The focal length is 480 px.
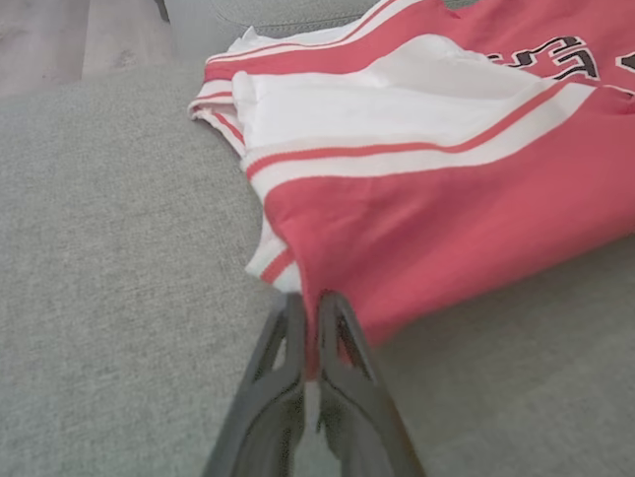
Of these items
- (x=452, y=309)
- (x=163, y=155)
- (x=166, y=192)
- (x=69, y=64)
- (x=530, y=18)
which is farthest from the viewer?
(x=69, y=64)

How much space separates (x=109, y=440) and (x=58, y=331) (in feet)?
0.139

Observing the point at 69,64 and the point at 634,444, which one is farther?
the point at 69,64

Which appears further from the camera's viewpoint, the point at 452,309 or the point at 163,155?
the point at 163,155

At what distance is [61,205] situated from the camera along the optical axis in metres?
0.187

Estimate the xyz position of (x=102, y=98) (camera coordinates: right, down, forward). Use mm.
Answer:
(-122, -80, 274)

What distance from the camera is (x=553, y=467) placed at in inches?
4.24

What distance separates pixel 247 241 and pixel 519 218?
8.5 cm

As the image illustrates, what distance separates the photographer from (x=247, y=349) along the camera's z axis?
13.2 centimetres

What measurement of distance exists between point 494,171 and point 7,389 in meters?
0.151

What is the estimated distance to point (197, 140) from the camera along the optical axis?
0.219 m

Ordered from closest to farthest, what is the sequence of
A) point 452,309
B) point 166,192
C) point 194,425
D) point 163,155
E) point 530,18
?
point 194,425 → point 452,309 → point 166,192 → point 163,155 → point 530,18

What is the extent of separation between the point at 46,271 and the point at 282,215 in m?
0.096

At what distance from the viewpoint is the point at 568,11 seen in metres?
0.308

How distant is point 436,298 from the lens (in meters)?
0.118

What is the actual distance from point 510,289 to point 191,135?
15.3cm

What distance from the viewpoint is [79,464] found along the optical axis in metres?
0.111

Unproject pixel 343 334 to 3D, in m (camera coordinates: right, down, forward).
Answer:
(0.005, 0.018, 0.091)

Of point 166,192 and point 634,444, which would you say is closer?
point 634,444

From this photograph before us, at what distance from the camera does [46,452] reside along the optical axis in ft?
0.370

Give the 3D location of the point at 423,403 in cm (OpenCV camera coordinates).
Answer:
(2.7, 4.2, 12.0)

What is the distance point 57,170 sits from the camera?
0.208 metres

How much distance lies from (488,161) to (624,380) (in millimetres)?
72
